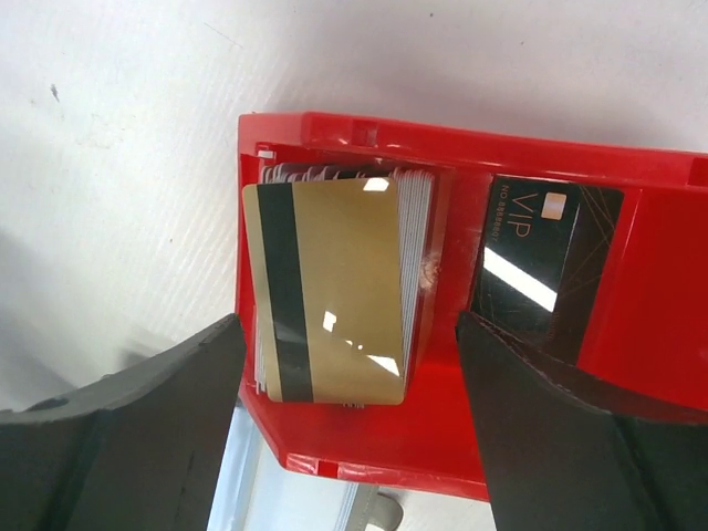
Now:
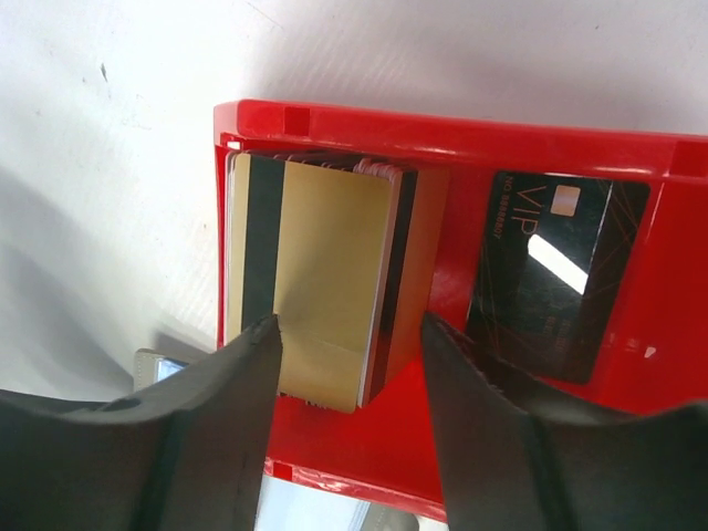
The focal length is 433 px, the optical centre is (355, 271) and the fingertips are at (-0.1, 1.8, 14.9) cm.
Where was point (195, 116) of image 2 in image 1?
[157, 133]
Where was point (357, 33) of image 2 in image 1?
[314, 50]
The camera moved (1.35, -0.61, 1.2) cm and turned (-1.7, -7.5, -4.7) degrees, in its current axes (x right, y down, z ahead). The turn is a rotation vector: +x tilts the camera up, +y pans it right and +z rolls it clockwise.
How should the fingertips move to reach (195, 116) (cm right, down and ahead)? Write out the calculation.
Same point in image 1: (157, 133)
Lens distortion: small
With the camera's turn undone = (157, 133) rotated by (1.7, 7.5, 4.7) degrees = (232, 113)
Disparity in x = 232 - 195 = 37 px
Pixels from centre = 232 - 355 = -123 px
Depth = (focal length * move right - pixels from centre * move ahead) / disparity = (433 * 1.35 - (-123) * 1.2) / 37 = (584.55 - (-147.6)) / 37 = 732.15 / 37 = 19.8 cm
Right of the camera = (x - centre x) * depth / focal length = (195 - 355) * 19.8 / 433 = -7.3 cm
Down from the camera = (y - centre y) * depth / focal length = (116 - 271) * 19.8 / 433 = -7.1 cm
From the fingertips = (right, down, depth) - fingertips = (-7.3, -7.1, 19.8) - (-0.1, 1.8, 14.9) = (-7.2, -8.9, 4.9) cm
Is that point where the fingertips would close? no
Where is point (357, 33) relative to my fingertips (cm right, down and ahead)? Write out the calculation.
Same point in image 1: (314, 50)
Lens distortion: small
With the camera's turn undone = (314, 50) rotated by (1.7, 7.5, 4.7) degrees = (390, 33)
Disparity in x = 390 - 357 = 33 px
Pixels from centre = 390 - 355 = 35 px
Depth = (focal length * move right - pixels from centre * move ahead) / disparity = (433 * 1.35 - 35 * 1.2) / 33 = (584.55 - 42) / 33 = 542.55 / 33 = 16.4 cm
Right of the camera = (x - centre x) * depth / focal length = (357 - 355) * 16.4 / 433 = 0.1 cm
Down from the camera = (y - centre y) * depth / focal length = (33 - 271) * 16.4 / 433 = -9.0 cm
From the fingertips = (right, down, depth) - fingertips = (0.1, -9.0, 16.4) - (-0.1, 1.8, 14.9) = (0.2, -10.8, 1.5) cm
Is that point where the fingertips would close? no
